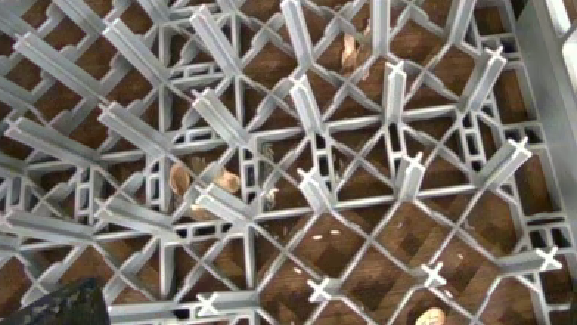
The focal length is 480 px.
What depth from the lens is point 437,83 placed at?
0.321 m

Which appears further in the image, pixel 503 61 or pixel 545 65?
pixel 545 65

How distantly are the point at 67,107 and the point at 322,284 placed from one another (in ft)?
0.769

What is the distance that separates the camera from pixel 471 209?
0.299 meters

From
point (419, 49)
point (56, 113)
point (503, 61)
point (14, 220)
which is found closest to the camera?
point (503, 61)

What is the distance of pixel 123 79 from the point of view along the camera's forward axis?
37.4 centimetres

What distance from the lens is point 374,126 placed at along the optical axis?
0.328 m

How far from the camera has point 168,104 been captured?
357 mm

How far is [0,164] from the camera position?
1.131 ft

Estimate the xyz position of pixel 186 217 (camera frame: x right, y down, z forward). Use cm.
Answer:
(-6.7, 3.7, 33.6)

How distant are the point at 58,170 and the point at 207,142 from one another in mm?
111

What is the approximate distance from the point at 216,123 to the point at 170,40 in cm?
11.3

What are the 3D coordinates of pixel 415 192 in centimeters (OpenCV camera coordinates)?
(7.7, 1.8, 28.6)

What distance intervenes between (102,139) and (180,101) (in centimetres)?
6.4

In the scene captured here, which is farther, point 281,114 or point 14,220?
point 281,114

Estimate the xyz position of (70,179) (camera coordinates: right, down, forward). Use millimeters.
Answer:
(-153, 11, 359)

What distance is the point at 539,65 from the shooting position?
0.292 meters

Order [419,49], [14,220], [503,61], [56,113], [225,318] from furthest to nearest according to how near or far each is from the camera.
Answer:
[56,113] > [419,49] > [225,318] > [14,220] > [503,61]

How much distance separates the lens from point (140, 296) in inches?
12.67

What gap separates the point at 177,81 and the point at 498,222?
0.799 feet

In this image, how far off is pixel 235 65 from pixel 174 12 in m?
0.077

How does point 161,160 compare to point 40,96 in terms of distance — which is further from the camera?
point 40,96

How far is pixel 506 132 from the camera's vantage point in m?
0.308
